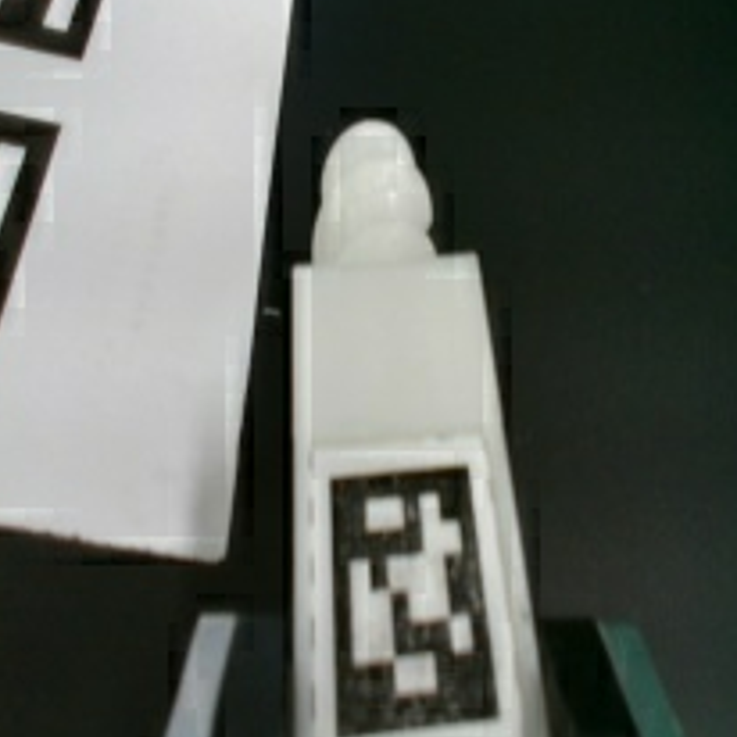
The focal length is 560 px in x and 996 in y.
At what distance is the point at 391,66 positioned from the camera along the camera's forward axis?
15.9 cm

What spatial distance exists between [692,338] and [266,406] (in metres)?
0.10

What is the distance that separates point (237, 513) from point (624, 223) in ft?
0.35

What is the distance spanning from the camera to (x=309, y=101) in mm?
149

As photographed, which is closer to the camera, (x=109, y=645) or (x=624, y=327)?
(x=109, y=645)

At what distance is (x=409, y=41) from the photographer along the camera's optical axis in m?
0.16

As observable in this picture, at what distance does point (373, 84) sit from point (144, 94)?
0.194 ft

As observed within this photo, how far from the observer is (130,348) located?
0.380ft

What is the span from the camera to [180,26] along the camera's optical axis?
6.00 inches

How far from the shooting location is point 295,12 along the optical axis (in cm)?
16.1

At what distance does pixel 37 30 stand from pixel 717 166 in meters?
0.19

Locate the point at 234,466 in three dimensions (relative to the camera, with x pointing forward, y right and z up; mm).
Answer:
(110, -26, -11)

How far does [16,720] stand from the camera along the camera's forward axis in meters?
0.09

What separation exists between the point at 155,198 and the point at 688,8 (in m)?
0.18

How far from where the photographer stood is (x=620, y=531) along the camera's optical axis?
0.12m

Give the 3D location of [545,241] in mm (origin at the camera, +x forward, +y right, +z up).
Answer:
(143, 45, 18)

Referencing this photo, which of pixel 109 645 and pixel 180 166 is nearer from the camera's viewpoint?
pixel 109 645

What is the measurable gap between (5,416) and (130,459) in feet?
0.08

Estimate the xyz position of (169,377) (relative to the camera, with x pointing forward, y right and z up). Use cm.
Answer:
(11.5, -4.0, -0.1)

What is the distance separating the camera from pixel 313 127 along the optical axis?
14.6 cm

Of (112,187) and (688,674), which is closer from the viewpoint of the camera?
(688,674)
